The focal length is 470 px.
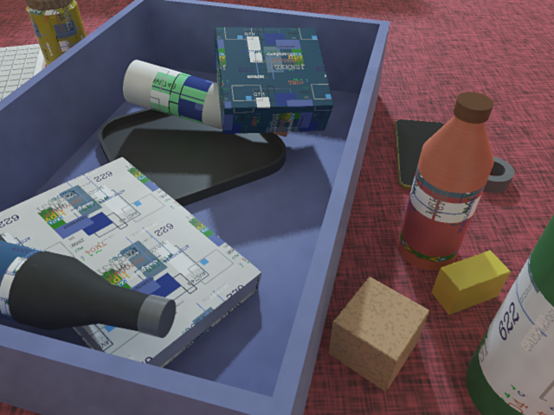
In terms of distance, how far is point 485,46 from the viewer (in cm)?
90.0

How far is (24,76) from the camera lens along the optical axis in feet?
2.559

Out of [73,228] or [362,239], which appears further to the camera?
[362,239]

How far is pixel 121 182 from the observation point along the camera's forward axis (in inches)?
20.61

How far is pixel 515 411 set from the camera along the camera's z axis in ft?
1.175

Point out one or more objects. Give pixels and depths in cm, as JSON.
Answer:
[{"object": "bottle", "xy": [29, 285], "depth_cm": 35.5}, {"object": "box", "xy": [376, 332], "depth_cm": 38.9}, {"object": "book", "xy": [136, 254], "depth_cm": 45.7}]

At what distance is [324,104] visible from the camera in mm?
577

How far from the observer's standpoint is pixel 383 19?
993 millimetres

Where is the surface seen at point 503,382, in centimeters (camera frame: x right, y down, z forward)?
(17.2, 13.3, 35.4)

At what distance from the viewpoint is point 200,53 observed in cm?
79.6

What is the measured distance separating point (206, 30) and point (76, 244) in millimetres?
455

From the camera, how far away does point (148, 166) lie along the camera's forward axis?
2.054 feet

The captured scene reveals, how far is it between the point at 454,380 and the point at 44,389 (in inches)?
13.24

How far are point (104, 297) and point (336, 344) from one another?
20.0cm

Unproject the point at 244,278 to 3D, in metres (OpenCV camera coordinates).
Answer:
(-0.031, 0.069, 0.454)

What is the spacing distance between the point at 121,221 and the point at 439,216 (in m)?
0.318
